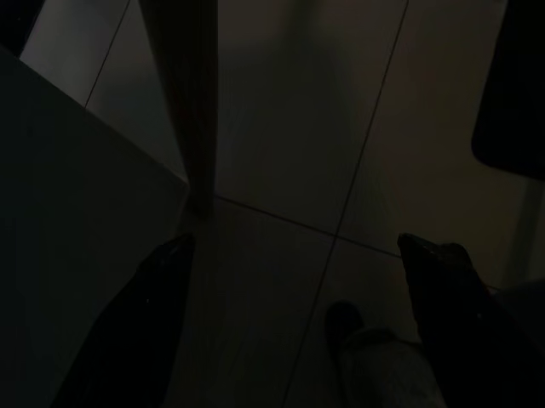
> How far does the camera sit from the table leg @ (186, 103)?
27.2 cm
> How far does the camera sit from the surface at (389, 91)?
68.9 cm
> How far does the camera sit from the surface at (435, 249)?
9.2 cm
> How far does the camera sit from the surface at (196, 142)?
33.9 cm
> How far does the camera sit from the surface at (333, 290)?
63.7 cm
